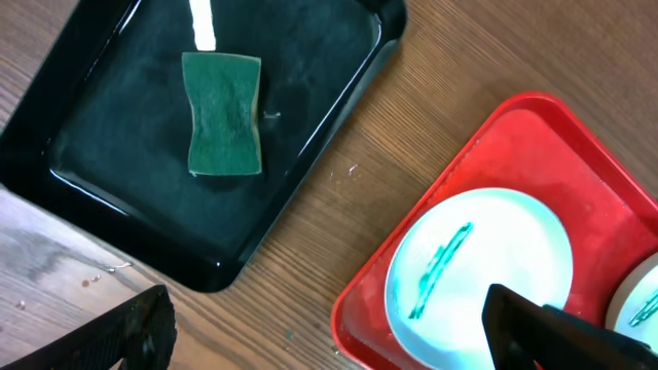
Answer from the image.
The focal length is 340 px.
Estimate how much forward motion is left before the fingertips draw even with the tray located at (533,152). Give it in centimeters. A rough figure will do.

Estimated 22 centimeters.

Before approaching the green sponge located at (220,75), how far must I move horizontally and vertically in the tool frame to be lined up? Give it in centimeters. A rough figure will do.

The gripper should go 8 centimeters to the left and 4 centimeters up.

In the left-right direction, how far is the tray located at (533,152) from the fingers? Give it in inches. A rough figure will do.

Roughly 8 inches to the right.

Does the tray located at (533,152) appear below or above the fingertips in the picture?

The tray located at (533,152) appears above the fingertips in the picture.

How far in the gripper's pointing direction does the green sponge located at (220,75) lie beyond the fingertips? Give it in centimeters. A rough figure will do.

Something like 18 centimeters.

